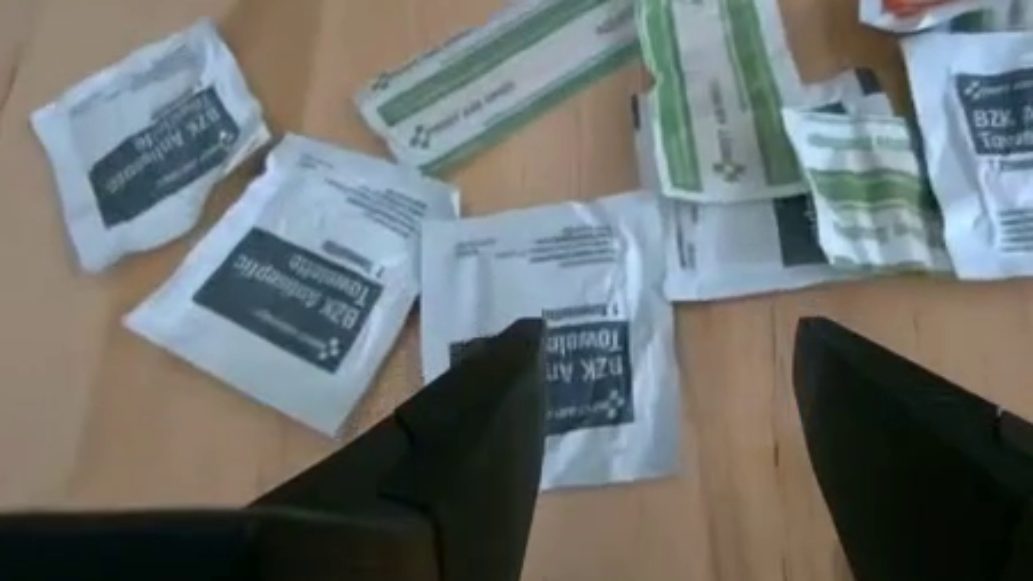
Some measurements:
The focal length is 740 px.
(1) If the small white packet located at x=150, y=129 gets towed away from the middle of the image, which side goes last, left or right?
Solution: right
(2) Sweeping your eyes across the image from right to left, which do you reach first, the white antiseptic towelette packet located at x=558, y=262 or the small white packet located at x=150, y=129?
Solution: the white antiseptic towelette packet
